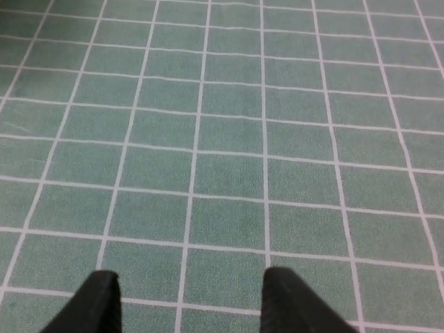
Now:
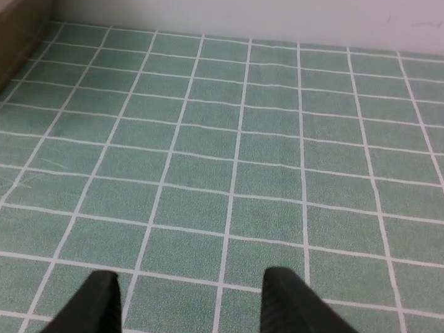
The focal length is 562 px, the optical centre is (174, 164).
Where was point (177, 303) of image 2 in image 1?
[145, 266]
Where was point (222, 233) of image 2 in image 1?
[186, 192]
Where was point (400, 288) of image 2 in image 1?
[353, 238]
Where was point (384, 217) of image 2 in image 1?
[341, 166]
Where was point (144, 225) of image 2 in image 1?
[111, 189]
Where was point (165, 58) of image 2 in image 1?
[125, 1]
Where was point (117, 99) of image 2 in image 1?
[78, 51]
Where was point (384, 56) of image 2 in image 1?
out of view
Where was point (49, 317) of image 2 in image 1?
[24, 290]
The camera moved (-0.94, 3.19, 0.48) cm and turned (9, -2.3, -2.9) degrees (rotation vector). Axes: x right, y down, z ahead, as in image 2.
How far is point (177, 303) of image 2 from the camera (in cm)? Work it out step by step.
Match in image 1: (145, 266)
Lens distortion: small
Without the rotation = (145, 266) rotated by (-9, 2.3, 2.9) degrees = (159, 359)
Parallax in y = 359 - 303 = 56 px
Pixels from centre = 359 - 164 = 195 px
Depth = (focal length * move down - pixels from centre * move ahead) / parallax = (562 * 3.19 - 195 * 0.48) / 56 = (1792.78 - 93.6) / 56 = 1699.18 / 56 = 30.3 cm
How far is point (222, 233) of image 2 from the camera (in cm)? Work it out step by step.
Match in image 1: (186, 192)
Lens distortion: small
Without the rotation = (186, 192) rotated by (-9, 2.3, 2.9) degrees = (205, 283)
Parallax in y = 283 - 233 = 50 px
Pixels from centre = 283 - 164 = 119 px
Depth = (focal length * move down - pixels from centre * move ahead) / parallax = (562 * 3.19 - 119 * 0.48) / 50 = (1792.78 - 57.12) / 50 = 1735.66 / 50 = 34.7 cm
